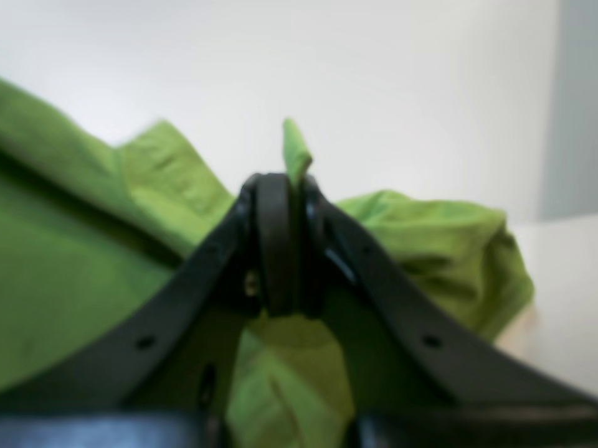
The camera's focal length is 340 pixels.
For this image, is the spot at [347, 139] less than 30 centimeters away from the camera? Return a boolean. True
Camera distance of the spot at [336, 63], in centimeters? The camera is 22 centimeters from the spot at [336, 63].
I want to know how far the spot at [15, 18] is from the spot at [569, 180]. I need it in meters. Estimated: 0.35 meters.
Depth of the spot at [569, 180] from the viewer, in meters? Its depth is about 0.22 meters.
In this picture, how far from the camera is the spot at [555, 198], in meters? 0.21 meters.
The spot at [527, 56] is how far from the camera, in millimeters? Maybe 247 millimeters.
